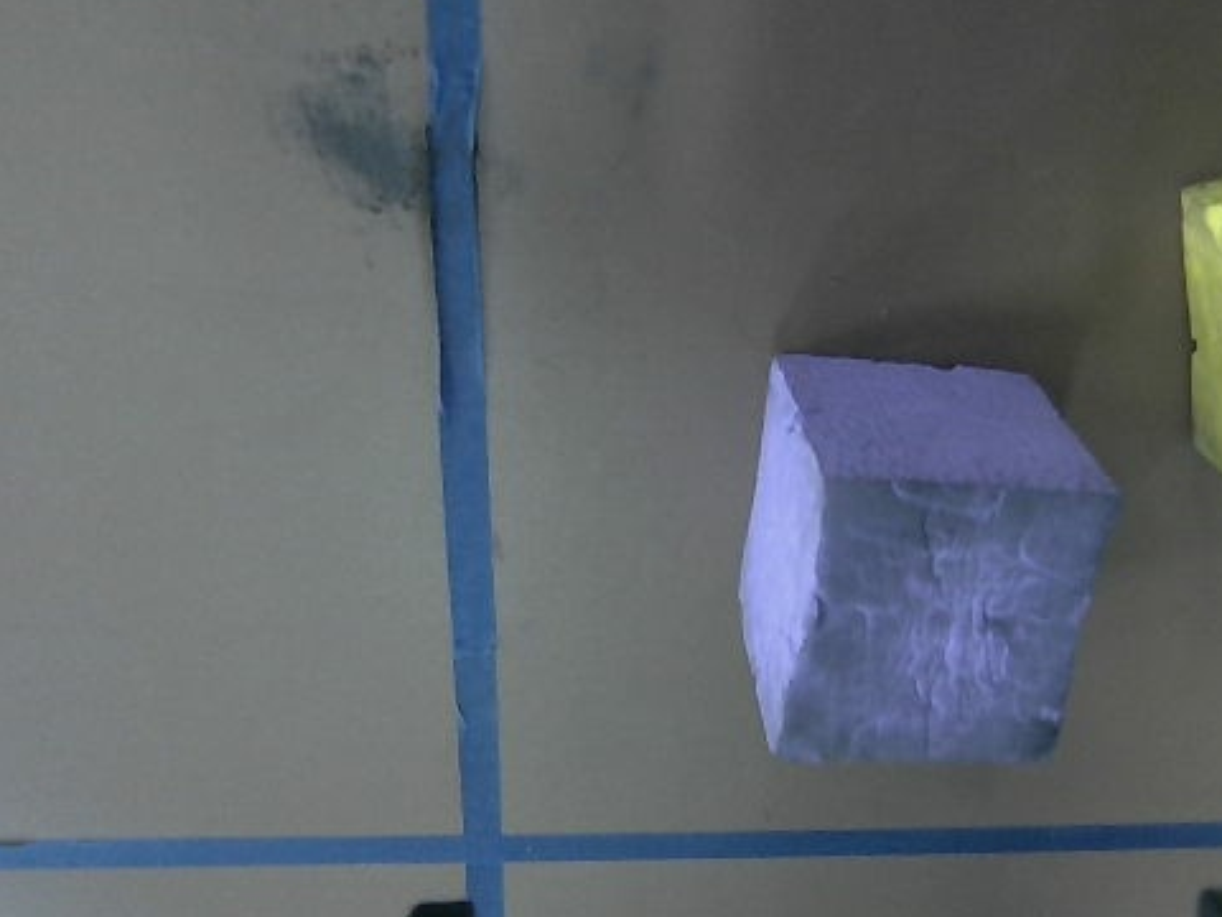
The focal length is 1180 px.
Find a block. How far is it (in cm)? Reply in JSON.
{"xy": [935, 515], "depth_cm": 21.1}
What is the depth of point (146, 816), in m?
0.298
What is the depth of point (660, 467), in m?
0.265
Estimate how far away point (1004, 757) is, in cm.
23.8
